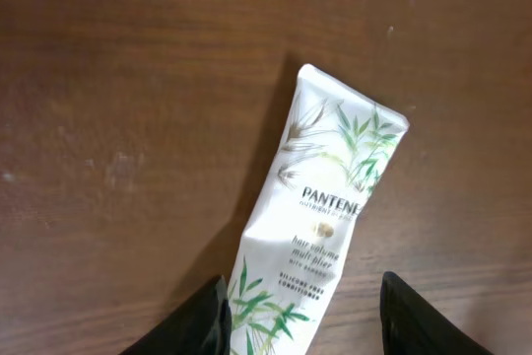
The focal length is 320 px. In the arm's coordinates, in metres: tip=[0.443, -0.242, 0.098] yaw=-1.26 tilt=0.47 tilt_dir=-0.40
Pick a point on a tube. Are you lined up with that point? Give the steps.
Tube: pixel (343, 131)
Going straight down, the gripper lands at: (259, 227)
Gap right in the image ≈ 0.046 m
Gap up in the image ≈ 0.051 m
Image right, in the arm's axes = (cos(yaw), sin(yaw)) = (cos(-1.26), sin(-1.26)) = (0.306, -0.952)
Image up, in the arm's axes = (-sin(yaw), cos(yaw)) = (0.952, 0.306)
Move = gap right · image right + gap up · image up = 0.046 · (0.306, -0.952) + 0.051 · (0.952, 0.306) = (0.063, -0.028) m
New position = tip + move = (0.443, -0.242) + (0.063, -0.028) = (0.506, -0.270) m
Length of the move = √(0.063² + (-0.028)²) = 0.069 m
Lined up (within 0.02 m)? 0.069 ≥ 0.02, so no
